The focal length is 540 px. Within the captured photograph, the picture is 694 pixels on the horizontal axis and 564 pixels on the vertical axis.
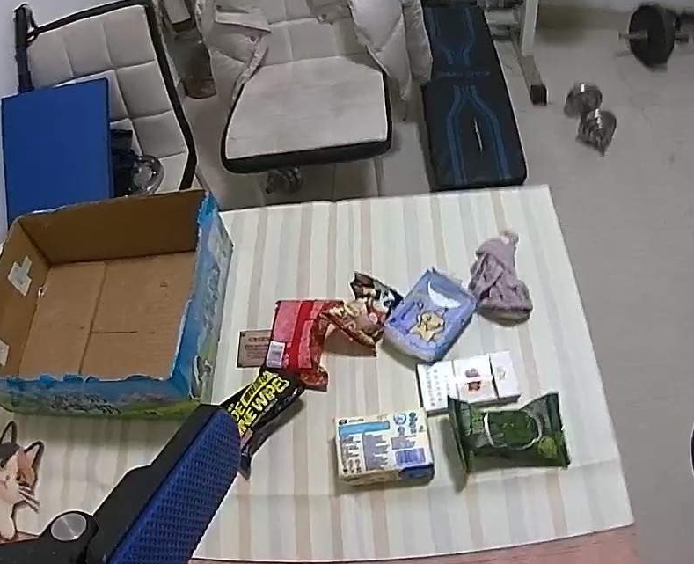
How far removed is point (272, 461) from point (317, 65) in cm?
118.2

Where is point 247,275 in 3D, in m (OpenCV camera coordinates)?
(-0.129, -0.007, 0.693)

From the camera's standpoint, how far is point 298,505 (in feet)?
1.730

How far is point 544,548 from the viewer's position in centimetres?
45.9

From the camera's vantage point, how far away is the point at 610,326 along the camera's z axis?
4.281 ft

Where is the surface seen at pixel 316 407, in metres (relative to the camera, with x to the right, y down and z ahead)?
(-0.037, 0.137, 0.584)

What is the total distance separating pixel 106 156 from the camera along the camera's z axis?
1.143 m

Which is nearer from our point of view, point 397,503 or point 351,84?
point 397,503

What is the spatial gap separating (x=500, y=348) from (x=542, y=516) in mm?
195

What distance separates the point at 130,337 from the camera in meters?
0.657

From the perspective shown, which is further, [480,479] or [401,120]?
[401,120]

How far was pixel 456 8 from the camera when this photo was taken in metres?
1.839

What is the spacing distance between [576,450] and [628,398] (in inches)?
32.73

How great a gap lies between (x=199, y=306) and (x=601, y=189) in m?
1.398

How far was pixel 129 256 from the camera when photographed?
2.359 feet

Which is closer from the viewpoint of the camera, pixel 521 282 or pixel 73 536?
pixel 73 536

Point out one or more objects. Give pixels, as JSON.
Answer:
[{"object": "cat plush", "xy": [0, 479]}]

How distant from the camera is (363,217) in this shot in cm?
71.6
